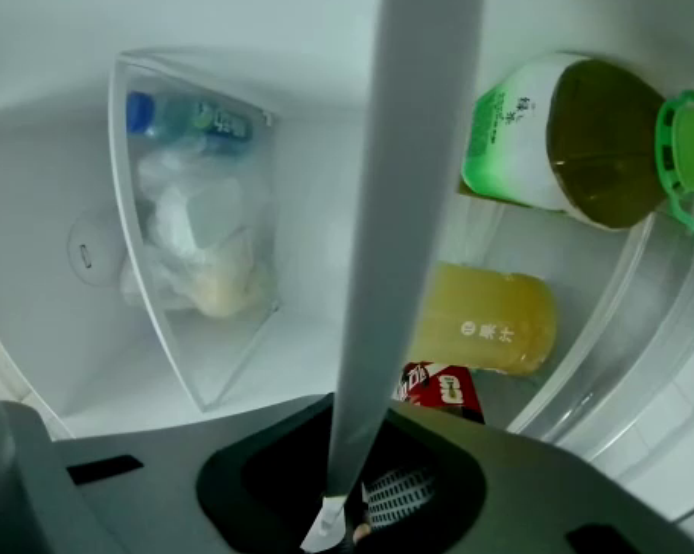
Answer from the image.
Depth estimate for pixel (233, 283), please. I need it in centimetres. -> roughly 33.9cm
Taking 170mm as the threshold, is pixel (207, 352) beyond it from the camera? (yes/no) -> yes
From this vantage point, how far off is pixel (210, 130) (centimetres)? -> roughly 22.4cm
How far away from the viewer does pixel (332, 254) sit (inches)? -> roughly 17.2in
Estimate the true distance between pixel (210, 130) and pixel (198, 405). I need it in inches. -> roughly 14.2in
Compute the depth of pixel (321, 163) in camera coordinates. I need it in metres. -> roughly 0.368m
